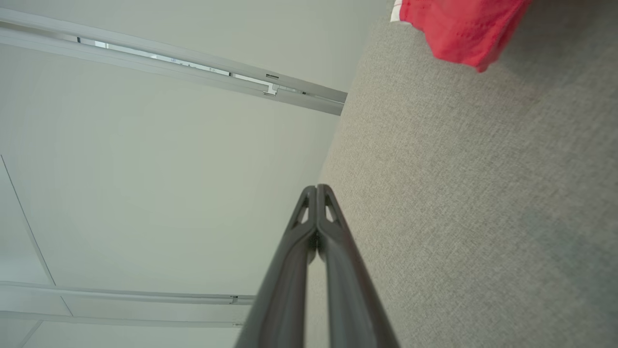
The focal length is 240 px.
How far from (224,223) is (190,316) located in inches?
22.44

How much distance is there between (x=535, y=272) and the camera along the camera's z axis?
0.111 metres

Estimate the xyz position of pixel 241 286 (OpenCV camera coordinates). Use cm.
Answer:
(-30.9, 53.5, 111.2)

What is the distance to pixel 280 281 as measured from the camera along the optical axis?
0.061 meters

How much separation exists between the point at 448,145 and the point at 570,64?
0.075 meters

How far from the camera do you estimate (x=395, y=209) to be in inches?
8.38

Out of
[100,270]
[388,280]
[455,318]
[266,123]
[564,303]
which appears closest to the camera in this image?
[564,303]

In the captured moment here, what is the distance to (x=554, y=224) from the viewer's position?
106mm

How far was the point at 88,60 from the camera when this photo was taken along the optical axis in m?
0.583

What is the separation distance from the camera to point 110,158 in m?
0.715

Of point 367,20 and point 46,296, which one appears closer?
point 367,20

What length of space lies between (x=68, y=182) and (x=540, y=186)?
42.00 inches

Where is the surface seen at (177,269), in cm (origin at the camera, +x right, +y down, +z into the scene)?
(-54.3, 40.7, 98.7)

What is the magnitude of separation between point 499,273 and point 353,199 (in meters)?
0.176

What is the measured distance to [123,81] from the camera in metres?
0.620

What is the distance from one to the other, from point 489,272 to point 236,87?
2.248ft

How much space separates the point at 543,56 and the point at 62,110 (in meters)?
0.956

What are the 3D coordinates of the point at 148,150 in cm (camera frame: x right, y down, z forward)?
(-48.6, -6.8, 72.4)

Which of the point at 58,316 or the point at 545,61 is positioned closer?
the point at 545,61

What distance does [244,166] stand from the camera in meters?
0.803

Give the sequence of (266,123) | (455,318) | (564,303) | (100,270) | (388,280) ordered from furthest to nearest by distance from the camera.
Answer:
1. (100,270)
2. (266,123)
3. (388,280)
4. (455,318)
5. (564,303)

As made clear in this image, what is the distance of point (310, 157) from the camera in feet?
2.691
